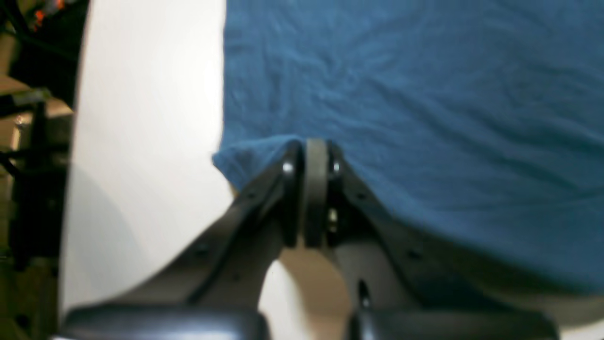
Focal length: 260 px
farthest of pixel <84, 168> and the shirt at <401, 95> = pixel <84, 168>
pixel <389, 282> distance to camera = 62 millimetres
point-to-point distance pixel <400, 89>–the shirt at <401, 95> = 6 millimetres
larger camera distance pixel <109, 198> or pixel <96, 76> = pixel <96, 76>
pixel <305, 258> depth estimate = 218 millimetres
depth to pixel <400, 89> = 232 millimetres
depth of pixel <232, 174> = 244 millimetres
